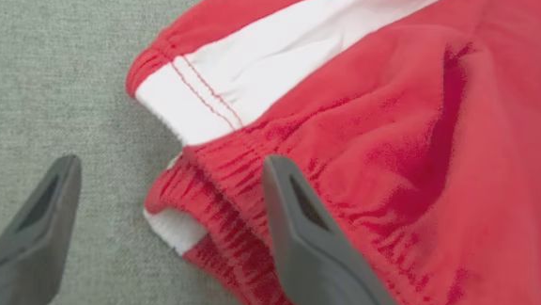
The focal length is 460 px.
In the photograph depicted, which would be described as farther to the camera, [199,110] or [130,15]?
[130,15]

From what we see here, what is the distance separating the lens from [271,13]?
0.485 ft

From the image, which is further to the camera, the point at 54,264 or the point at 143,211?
the point at 143,211

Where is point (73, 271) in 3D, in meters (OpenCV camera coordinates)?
(-0.049, 0.030, 0.110)

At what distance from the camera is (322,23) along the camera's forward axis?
0.154 metres

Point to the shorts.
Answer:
(458, 125)

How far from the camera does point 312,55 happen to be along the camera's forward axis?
5.73 inches

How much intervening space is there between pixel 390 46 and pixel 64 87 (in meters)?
0.104

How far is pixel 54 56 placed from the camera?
0.472ft

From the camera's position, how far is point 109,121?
13.7 centimetres

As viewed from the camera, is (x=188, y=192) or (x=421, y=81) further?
(x=421, y=81)

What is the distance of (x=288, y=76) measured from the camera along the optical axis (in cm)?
13.5

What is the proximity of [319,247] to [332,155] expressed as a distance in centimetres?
4.7

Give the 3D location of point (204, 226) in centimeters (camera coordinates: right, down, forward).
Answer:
(-1.7, 1.8, 11.5)

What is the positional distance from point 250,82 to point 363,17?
0.063 m

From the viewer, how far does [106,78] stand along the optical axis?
14.6 centimetres

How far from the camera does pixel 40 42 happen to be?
0.477ft
